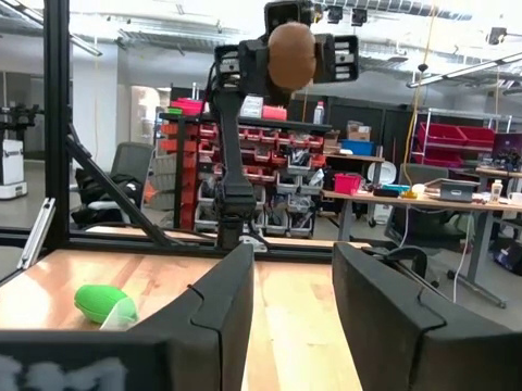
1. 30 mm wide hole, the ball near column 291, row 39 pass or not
No.
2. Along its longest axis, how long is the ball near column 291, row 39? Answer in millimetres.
67 mm.
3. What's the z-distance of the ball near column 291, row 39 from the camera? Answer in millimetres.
348 mm.
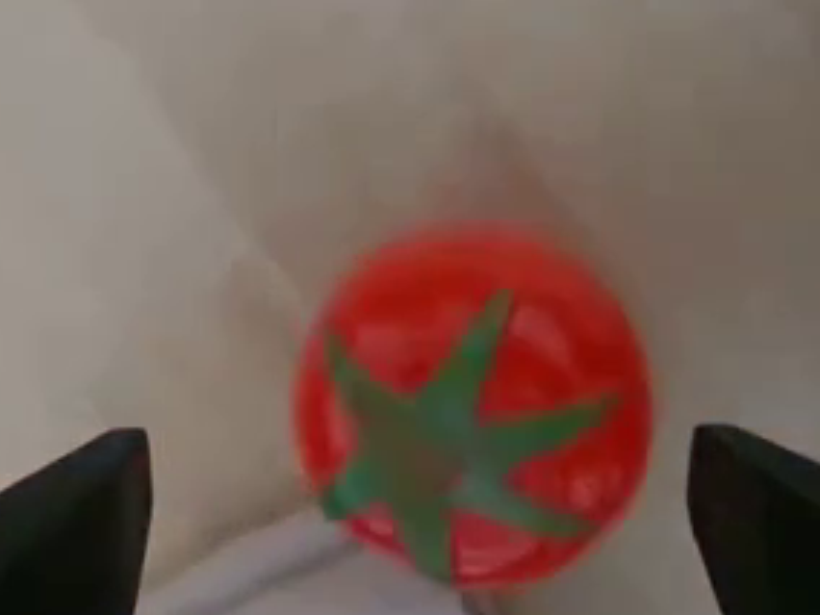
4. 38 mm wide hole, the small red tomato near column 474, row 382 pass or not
No.
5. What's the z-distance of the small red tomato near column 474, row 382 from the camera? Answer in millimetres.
124 mm.
